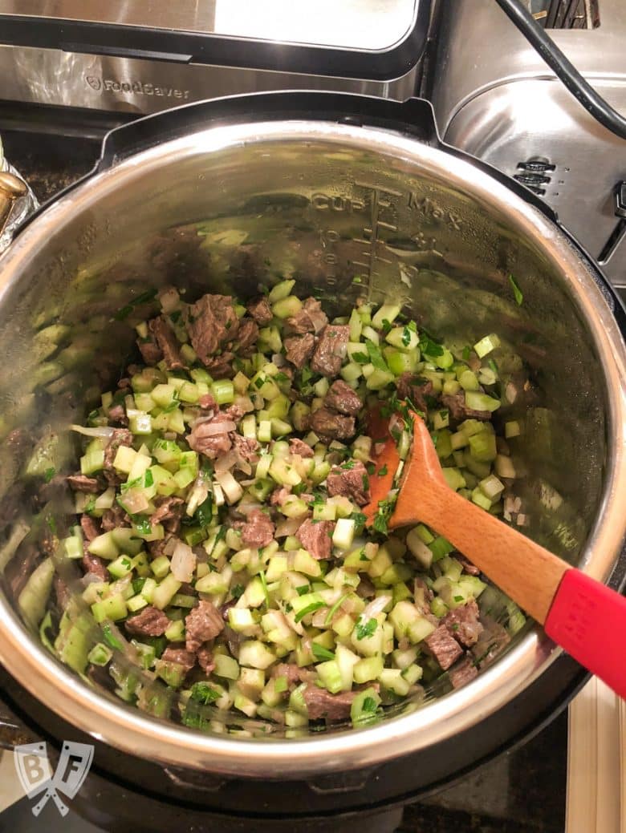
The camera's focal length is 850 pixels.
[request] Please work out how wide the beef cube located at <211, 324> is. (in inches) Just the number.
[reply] 0.9
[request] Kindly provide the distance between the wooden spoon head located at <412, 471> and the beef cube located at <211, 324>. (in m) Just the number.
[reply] 0.107
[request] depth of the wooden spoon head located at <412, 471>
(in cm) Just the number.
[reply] 34.3
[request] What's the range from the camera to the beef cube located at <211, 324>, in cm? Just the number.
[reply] 36.7
